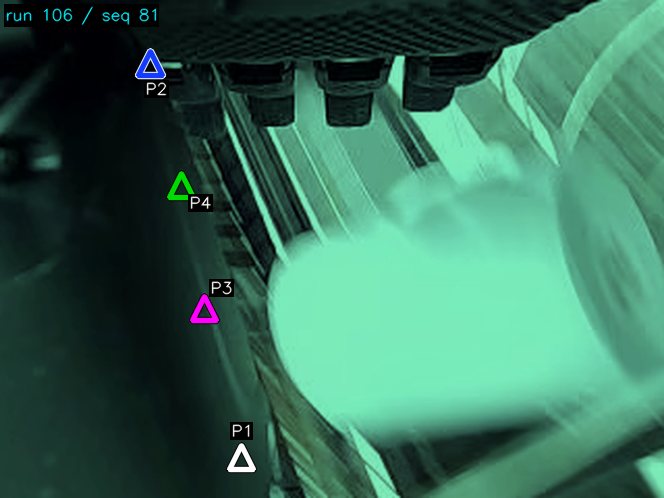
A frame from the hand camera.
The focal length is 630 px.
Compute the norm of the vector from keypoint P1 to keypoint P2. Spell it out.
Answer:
Four centimetres
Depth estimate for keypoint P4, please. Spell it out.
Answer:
Six centimetres
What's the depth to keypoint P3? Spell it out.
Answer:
Seven centimetres
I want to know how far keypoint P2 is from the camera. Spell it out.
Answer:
Six centimetres
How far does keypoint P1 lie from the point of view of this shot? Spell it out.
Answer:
Seven centimetres
